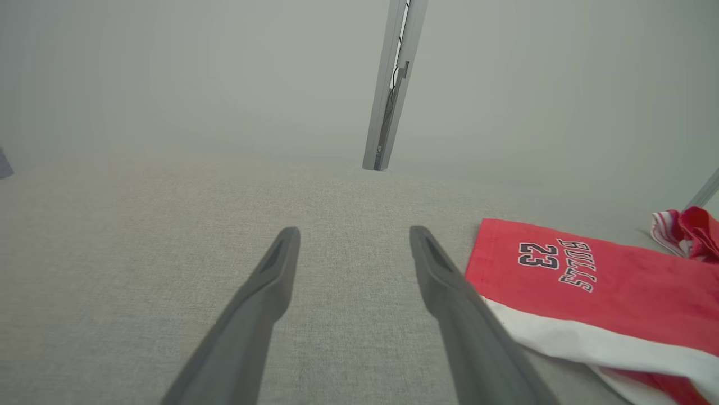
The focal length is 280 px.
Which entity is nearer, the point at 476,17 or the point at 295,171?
the point at 295,171

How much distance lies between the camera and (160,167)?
342 mm

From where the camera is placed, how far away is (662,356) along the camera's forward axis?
0.165 m

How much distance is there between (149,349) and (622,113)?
1.012m

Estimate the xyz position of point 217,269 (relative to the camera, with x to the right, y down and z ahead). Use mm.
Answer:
(-110, 42, 212)

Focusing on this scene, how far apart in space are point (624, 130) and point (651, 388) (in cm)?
80.7

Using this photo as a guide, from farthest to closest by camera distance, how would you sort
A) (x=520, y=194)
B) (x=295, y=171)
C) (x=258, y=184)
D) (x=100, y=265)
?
1. (x=520, y=194)
2. (x=295, y=171)
3. (x=258, y=184)
4. (x=100, y=265)

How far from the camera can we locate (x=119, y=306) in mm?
176

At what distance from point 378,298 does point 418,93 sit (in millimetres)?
570

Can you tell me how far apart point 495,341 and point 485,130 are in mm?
743

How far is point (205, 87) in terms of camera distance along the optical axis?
0.605 metres

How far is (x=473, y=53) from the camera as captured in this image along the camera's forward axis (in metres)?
0.598

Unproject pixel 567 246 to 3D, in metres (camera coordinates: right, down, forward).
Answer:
(0.193, 0.028, 0.252)

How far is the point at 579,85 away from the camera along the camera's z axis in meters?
0.639

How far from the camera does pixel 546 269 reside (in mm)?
232

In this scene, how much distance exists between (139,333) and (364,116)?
603 mm

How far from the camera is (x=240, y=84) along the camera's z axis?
60.6 centimetres

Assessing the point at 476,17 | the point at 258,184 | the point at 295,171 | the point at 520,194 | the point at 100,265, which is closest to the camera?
the point at 100,265

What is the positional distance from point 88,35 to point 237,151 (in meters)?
0.366

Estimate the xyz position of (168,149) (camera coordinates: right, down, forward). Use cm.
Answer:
(-48.1, -16.5, 68.3)

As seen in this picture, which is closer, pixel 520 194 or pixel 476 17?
pixel 520 194

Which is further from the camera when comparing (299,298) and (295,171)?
(295,171)

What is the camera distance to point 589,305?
206 mm
